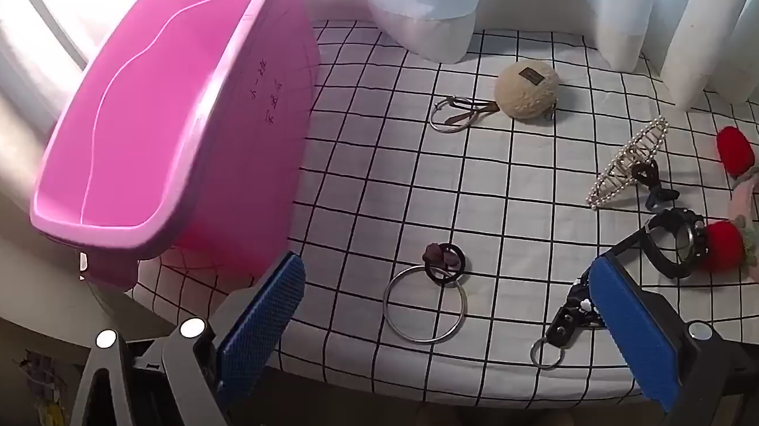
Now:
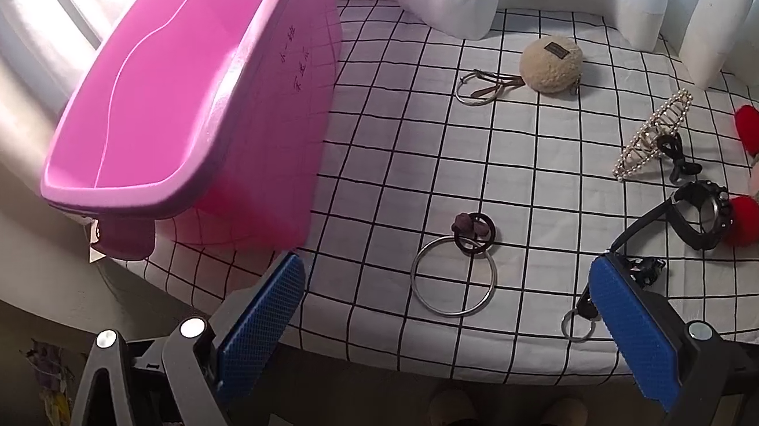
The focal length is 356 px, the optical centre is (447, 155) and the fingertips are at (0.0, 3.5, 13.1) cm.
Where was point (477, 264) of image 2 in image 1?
[447, 293]
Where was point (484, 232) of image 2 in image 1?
[455, 262]
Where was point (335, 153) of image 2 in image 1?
[311, 181]
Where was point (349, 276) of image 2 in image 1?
[325, 302]
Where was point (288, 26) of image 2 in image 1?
[258, 60]
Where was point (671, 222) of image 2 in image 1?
[645, 250]
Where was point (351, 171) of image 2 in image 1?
[326, 200]
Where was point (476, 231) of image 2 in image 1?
[446, 261]
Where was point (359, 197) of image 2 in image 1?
[333, 225]
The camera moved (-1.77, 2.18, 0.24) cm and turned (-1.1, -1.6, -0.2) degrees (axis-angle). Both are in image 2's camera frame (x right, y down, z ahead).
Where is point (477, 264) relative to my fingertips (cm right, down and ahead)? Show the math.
In image 1: (447, 293)
Lens distortion: small
With the camera's turn undone = (447, 293) rotated by (1.1, 1.6, 0.2) degrees = (456, 285)
Disparity in x = 456 - 477 = -21 px
Pixels from centre = 456 - 447 = 9 px
Depth = (focal length × move right - pixels from centre × move ahead) / disparity = (356 × (-1.77) - 9 × 0.24) / (-21) = (-630.12 - 2.16) / (-21) = -632.28 / (-21) = 30.1 cm
Right of the camera ≈ 2.6 cm
Down from the camera ≈ 9.6 cm
Offset = (right, down, depth) - fingertips = (2.6, 9.6, 30.1) - (0.0, 3.5, 13.1) = (2.6, 6.1, 17.0) cm
Would the fingertips close on that exact spot? no
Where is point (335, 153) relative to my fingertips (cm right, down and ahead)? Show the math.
In image 1: (311, 181)
Lens distortion: too large to triangulate
Depth ≈ 35.6 cm
Right of the camera ≈ -11.6 cm
Down from the camera ≈ -0.2 cm
Offset = (right, down, depth) - fingertips = (-11.6, -0.2, 35.6) - (0.0, 3.5, 13.1) = (-11.6, -3.7, 22.5) cm
Would the fingertips close on that exact spot? no
